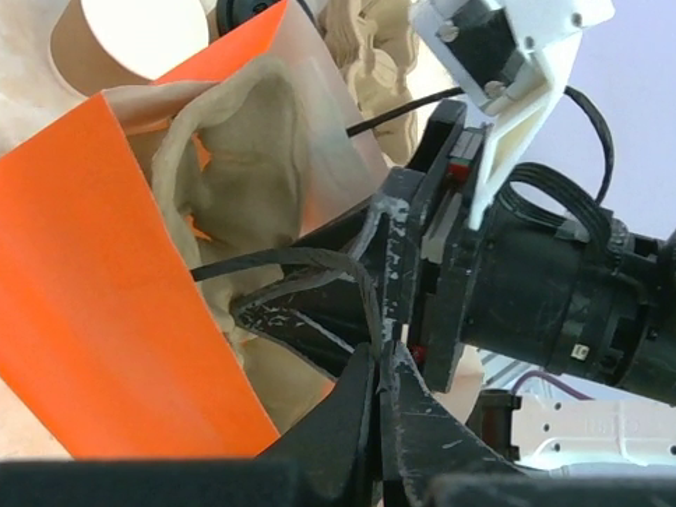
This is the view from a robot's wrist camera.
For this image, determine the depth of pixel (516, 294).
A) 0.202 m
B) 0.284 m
A)
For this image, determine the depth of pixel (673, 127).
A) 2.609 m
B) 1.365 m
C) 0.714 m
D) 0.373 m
C)
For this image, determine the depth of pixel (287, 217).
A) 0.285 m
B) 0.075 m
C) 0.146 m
A)
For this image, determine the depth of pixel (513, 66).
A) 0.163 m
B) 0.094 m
A)
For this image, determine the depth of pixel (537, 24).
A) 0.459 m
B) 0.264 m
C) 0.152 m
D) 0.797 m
C)
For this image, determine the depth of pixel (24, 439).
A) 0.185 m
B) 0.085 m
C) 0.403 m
C)
